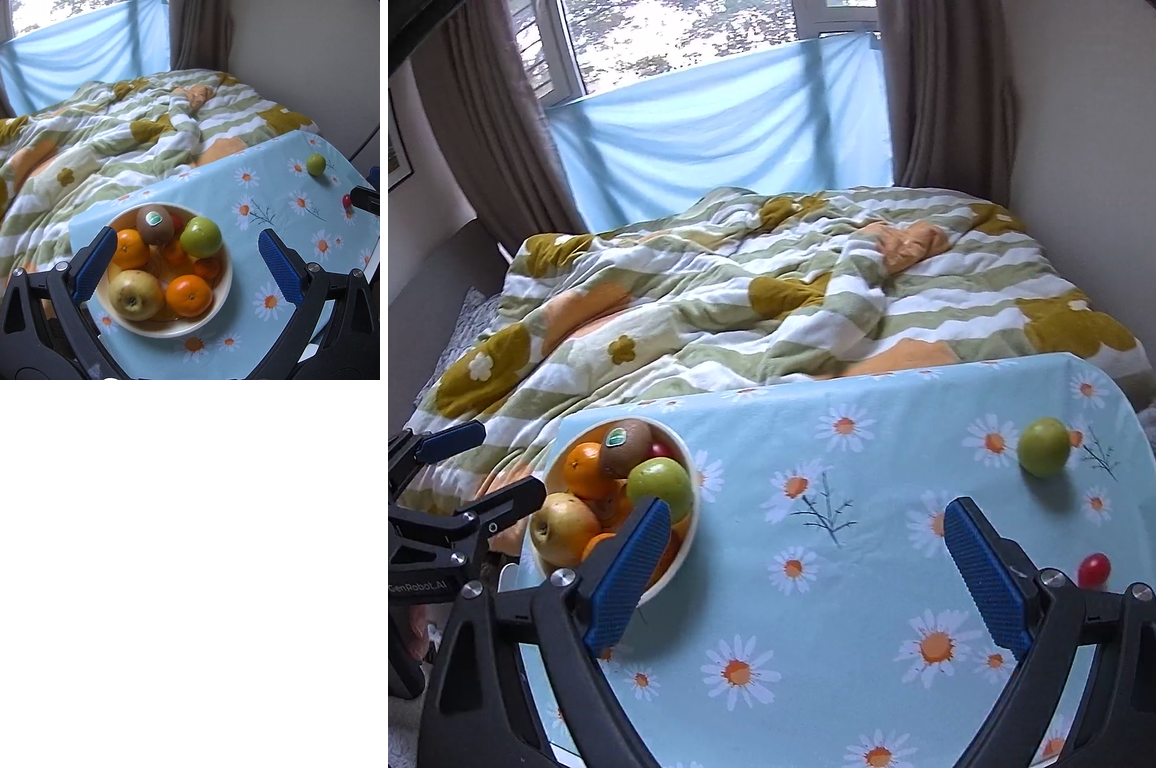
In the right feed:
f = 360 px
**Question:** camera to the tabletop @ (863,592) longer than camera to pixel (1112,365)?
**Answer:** Nope.

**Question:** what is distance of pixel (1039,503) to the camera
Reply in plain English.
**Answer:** It's roughly 0.243 m from the lens.

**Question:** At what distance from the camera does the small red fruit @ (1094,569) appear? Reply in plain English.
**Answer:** The depth is 0.172 m.

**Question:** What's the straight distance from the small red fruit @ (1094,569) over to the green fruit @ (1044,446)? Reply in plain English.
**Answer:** Best guess: 0.119 m.

